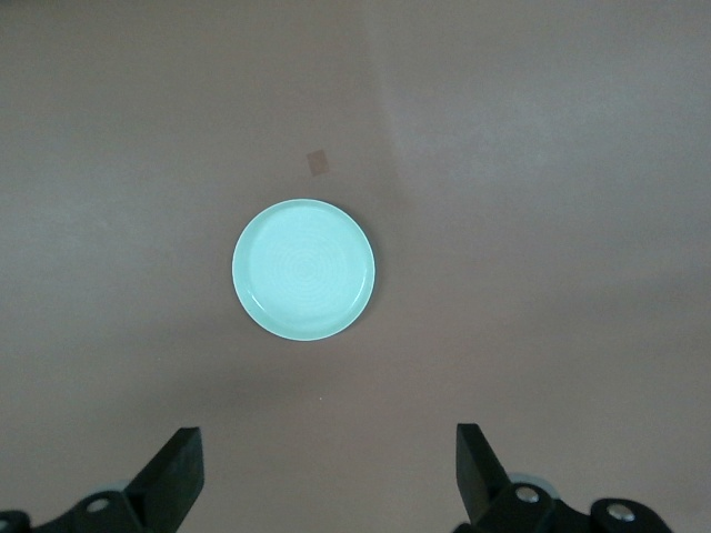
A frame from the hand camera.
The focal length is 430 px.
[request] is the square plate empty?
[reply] It's round, not square, and yes, empty.
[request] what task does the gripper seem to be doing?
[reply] Unclear, maybe about to pick up a plate.
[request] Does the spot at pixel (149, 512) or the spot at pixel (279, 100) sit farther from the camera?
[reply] the spot at pixel (279, 100)
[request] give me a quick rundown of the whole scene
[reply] A round, turquoise plate sits empty on a plain grey-brown surface, with a small brownish square mark just above it. Two black gripper fingers come in from the bottom left and bottom right, and they aren't touching anything.
